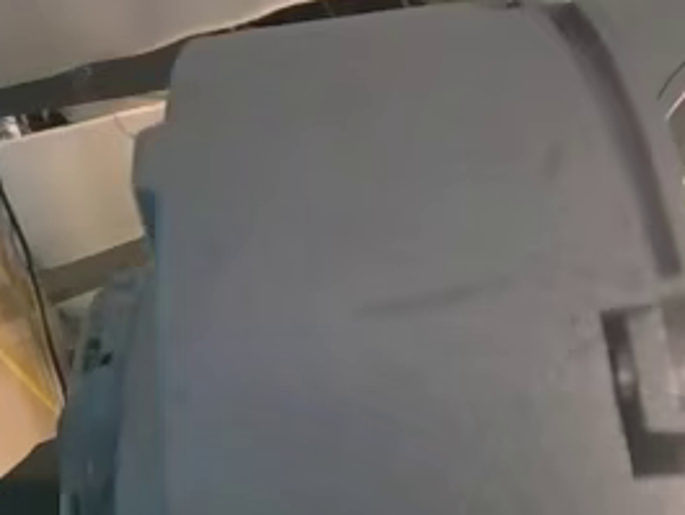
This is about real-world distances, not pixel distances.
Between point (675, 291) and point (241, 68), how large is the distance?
36mm

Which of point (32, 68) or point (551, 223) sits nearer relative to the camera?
point (551, 223)

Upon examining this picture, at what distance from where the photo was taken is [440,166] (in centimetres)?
7.1

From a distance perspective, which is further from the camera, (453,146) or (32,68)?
(32,68)

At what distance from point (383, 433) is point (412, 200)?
0.02 metres

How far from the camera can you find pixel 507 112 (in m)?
0.07

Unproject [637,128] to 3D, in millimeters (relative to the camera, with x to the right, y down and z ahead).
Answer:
(20, -9, 72)

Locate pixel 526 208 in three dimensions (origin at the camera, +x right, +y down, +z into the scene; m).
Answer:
(0.012, -0.003, 0.069)

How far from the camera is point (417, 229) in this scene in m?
0.07

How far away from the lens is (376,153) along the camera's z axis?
7.2cm

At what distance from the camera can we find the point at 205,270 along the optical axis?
0.218ft

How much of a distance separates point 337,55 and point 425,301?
0.077 ft

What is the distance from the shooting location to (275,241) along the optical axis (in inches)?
2.65

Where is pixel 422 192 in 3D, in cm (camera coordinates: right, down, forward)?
(0.5, -0.4, 7.0)

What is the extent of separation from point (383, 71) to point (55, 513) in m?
0.04

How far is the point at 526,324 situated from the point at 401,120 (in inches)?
0.71

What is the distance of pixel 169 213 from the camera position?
0.227ft

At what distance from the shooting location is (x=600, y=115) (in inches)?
2.87

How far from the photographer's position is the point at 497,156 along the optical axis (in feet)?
0.23

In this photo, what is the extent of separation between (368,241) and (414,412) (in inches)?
0.47
